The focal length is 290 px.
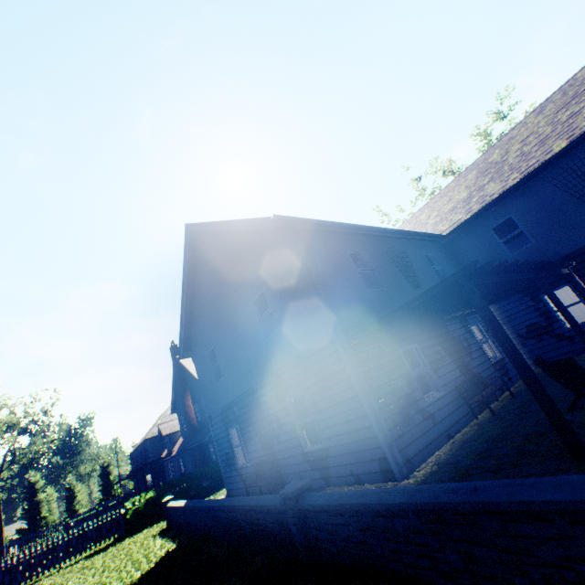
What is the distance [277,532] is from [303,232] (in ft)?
23.6

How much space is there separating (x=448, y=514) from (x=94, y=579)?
11.5 meters

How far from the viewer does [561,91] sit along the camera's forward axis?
14.3 metres

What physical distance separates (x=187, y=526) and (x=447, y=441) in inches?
341

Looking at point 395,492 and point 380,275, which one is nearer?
point 395,492

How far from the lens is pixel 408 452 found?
21.8 ft

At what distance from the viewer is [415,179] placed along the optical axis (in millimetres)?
27250

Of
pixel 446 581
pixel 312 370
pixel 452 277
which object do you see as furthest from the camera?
pixel 312 370

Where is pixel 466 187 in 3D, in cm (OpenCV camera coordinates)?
(965, -580, 1620)

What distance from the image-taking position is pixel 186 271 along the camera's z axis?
14000 mm

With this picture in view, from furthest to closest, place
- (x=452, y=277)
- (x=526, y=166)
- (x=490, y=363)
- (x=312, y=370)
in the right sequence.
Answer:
(x=526, y=166) > (x=490, y=363) > (x=312, y=370) > (x=452, y=277)

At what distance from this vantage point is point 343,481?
296 inches

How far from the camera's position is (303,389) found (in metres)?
8.50

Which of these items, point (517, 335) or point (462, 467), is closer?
point (462, 467)

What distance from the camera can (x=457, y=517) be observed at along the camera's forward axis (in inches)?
110

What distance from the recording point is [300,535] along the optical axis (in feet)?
15.5

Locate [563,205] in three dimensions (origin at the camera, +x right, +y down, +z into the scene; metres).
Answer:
(10.44, -3.36, 11.27)

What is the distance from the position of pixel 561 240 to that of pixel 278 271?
11.2 meters

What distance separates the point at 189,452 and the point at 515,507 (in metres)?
31.5

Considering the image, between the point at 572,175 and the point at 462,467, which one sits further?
the point at 572,175

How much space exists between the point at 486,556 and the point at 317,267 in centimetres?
665

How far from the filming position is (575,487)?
216 cm

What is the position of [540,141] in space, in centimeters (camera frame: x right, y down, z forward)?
(1080, -658, 1273)
